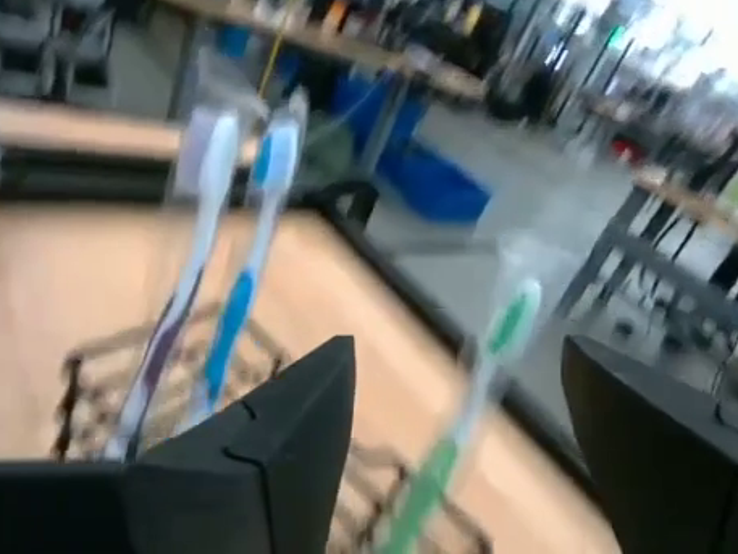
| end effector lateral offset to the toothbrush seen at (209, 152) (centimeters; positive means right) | -7.6 |
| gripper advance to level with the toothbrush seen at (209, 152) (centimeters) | 7.7 |
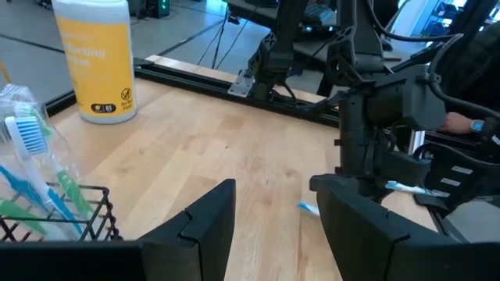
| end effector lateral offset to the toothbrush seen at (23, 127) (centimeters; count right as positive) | -15.9 |
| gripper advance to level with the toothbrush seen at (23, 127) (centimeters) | 5.9 |
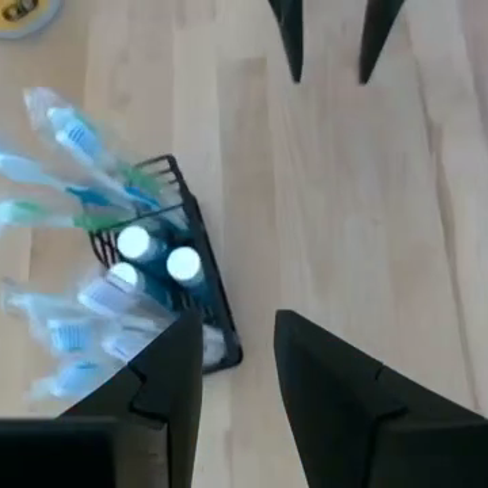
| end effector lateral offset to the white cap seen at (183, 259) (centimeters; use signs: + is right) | -1.8 |
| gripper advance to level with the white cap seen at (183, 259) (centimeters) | 17.6 |
